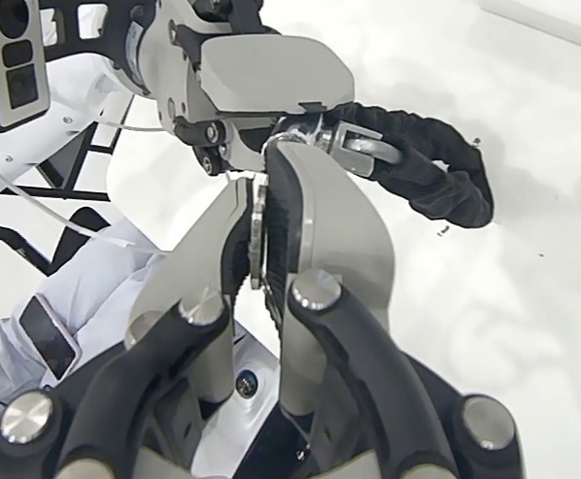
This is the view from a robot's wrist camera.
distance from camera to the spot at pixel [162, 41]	21.9 cm
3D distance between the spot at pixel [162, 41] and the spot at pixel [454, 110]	29.1 cm
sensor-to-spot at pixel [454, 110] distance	41.6 cm
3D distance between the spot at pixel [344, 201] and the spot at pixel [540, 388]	36.7 cm
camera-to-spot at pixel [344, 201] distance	9.6 cm
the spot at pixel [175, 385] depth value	7.8 cm
